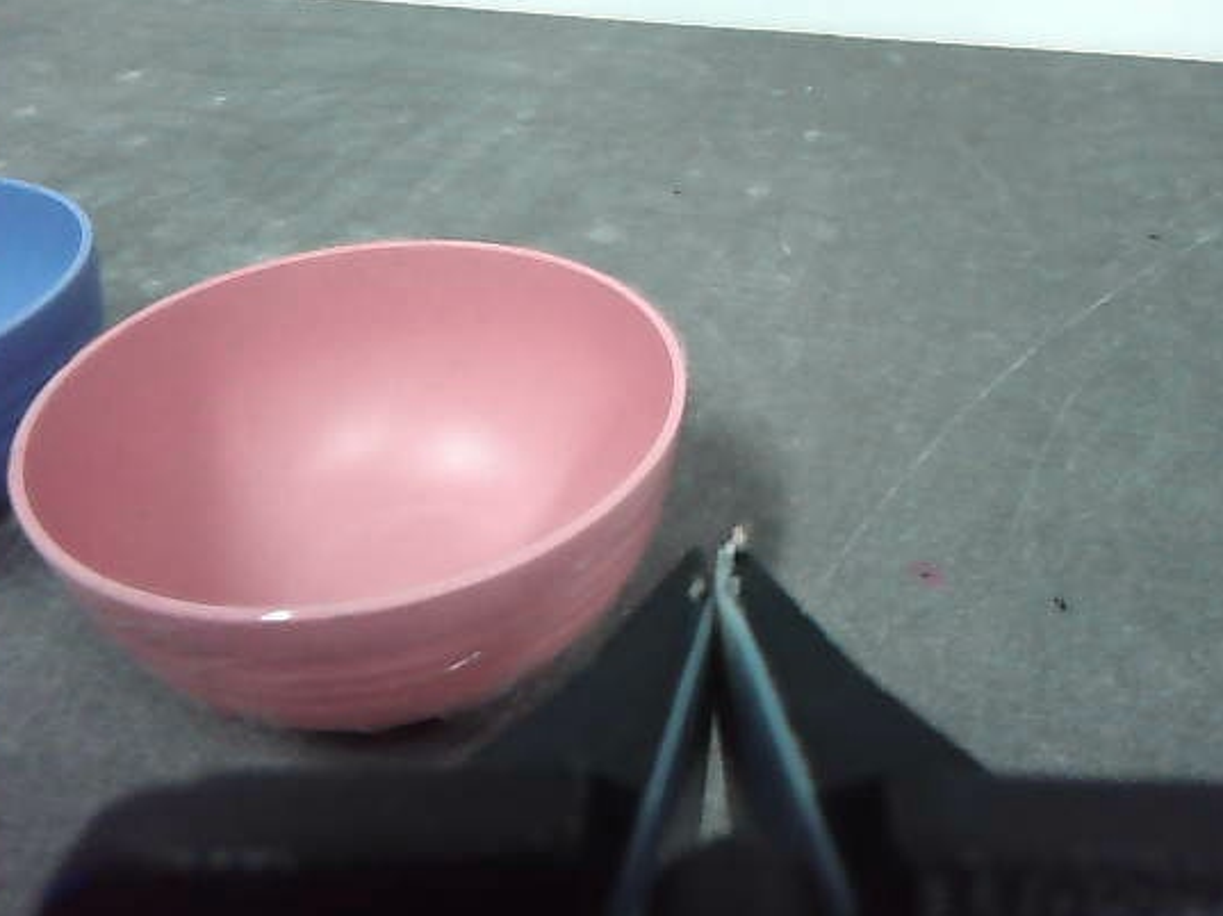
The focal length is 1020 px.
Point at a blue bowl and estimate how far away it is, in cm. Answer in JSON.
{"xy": [33, 254], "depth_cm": 33.9}
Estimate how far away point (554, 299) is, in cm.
30.0
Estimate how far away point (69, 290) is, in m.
0.288
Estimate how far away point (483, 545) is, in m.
0.295
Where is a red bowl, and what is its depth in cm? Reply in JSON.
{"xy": [351, 479], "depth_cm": 30.4}
